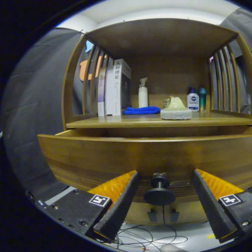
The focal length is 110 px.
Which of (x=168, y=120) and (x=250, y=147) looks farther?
(x=168, y=120)

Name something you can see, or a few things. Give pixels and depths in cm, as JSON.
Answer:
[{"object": "white spray bottle", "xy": [142, 93], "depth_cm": 52.3}, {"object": "wooden drawer", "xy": [164, 157], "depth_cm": 13.2}, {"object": "folded blue cloth", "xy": [141, 110], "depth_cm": 43.7}]

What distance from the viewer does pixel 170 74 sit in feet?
1.643

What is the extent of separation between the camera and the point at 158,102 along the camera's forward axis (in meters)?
0.551

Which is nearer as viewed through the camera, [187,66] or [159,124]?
[159,124]

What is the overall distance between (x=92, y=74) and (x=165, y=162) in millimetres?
460

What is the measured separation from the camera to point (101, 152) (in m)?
0.160

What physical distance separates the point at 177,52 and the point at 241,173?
0.633 metres

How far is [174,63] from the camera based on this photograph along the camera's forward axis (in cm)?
47.8

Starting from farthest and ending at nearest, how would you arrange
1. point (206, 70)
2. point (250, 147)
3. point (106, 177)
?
1. point (206, 70)
2. point (106, 177)
3. point (250, 147)

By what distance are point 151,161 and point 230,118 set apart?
10.77 inches

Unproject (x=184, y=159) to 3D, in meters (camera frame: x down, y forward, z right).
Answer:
(0.050, 0.124, 0.071)

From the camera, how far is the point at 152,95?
55.6 centimetres

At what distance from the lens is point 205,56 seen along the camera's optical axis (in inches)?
14.99

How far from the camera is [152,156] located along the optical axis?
13.6 centimetres

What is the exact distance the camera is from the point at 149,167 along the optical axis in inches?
5.55

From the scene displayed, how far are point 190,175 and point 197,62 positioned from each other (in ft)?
2.098

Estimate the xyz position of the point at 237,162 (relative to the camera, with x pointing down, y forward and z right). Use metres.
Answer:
(0.067, 0.097, 0.159)
